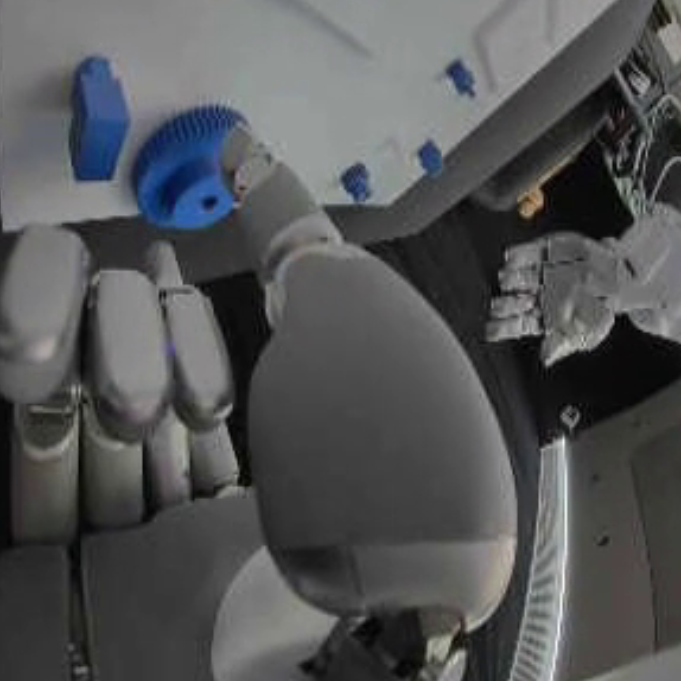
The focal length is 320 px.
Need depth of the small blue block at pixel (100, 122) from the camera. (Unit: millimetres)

~56mm

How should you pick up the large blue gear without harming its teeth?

Grip it gently by its hub

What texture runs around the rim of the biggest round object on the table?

Evenly spaced ridges, or teeth

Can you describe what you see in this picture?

A grey robotic hand is reaching toward blue plastic parts, including a large gear, on a pale table, with another robotic hand off to the right.

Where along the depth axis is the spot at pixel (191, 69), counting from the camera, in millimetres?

~88mm

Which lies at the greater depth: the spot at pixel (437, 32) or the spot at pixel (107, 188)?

The spot at pixel (437, 32)

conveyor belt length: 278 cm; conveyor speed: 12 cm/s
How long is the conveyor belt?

The conveyor belt is 278 cm long.

